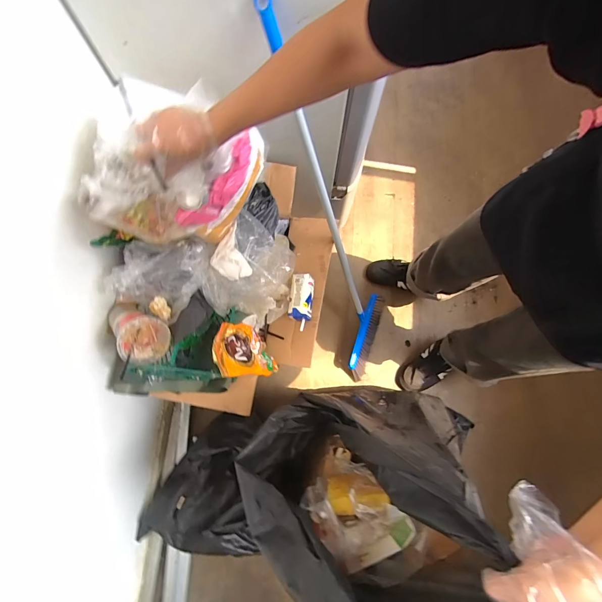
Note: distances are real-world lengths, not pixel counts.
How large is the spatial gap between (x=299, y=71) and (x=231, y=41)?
307mm

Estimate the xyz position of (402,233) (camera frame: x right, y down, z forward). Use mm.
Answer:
(387, -258, 1276)

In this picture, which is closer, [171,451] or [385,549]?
[385,549]

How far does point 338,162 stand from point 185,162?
492mm

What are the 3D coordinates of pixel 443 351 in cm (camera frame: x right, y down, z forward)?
(45.2, 16.0, 106.1)

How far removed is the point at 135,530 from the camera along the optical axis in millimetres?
965

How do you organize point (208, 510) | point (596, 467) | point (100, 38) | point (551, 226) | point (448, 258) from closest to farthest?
point (551, 226)
point (100, 38)
point (448, 258)
point (208, 510)
point (596, 467)

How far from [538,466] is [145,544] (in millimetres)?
1198

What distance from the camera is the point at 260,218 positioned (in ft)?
2.377

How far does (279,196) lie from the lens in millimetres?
856

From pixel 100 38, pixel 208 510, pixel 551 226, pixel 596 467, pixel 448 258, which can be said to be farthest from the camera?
pixel 596 467

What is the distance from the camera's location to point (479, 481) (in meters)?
1.019

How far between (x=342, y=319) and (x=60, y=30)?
3.267ft

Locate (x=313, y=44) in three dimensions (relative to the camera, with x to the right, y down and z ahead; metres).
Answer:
(0.013, -0.270, 0.352)

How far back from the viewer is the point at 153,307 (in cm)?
68.0

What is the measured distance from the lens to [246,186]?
0.615 m

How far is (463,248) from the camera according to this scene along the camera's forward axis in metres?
0.735

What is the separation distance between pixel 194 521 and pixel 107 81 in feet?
3.440

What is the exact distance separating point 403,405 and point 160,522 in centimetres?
73.1

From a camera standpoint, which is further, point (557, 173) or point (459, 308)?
point (459, 308)

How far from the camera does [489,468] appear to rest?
104.0 centimetres

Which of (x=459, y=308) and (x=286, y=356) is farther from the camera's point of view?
(x=459, y=308)

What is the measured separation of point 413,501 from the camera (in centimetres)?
43.3
